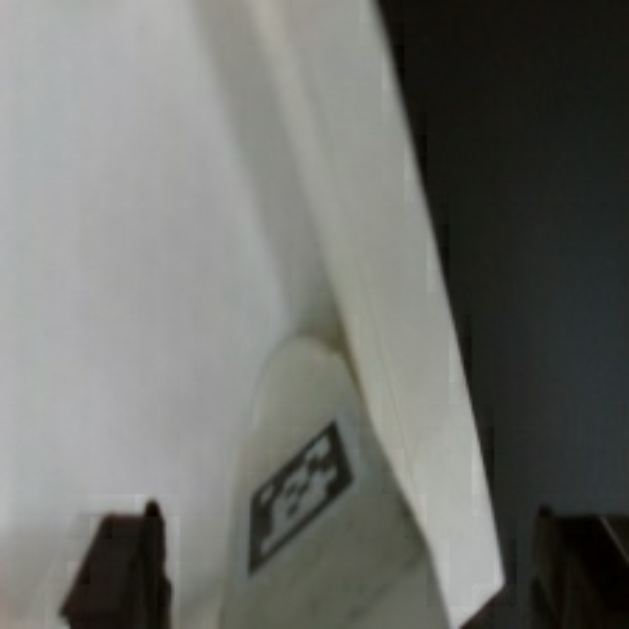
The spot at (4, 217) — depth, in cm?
13.2 cm.

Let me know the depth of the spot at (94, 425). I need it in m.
0.142 m.

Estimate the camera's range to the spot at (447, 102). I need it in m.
0.147 m.

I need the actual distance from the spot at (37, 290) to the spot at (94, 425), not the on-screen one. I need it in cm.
2.8 cm.

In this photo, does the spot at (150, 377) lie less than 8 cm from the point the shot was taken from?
No.

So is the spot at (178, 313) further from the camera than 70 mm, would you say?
Yes.

